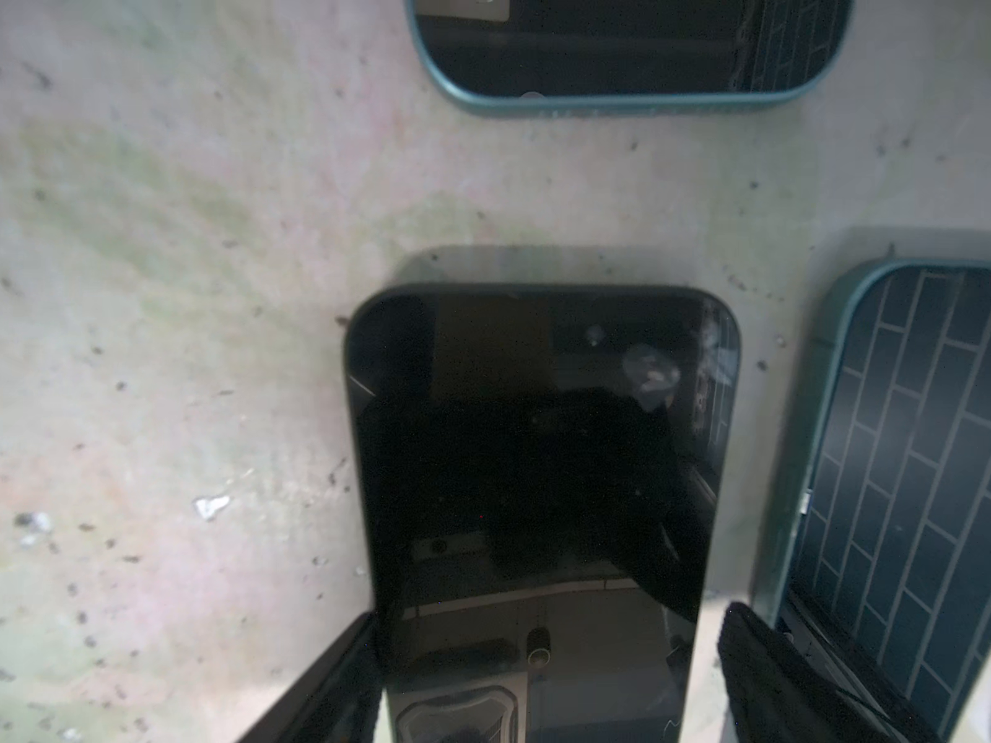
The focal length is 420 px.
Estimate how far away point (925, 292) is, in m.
0.090
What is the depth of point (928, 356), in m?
0.093
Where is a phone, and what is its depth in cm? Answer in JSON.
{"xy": [548, 57], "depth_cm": 6.7}
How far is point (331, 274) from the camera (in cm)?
7.5
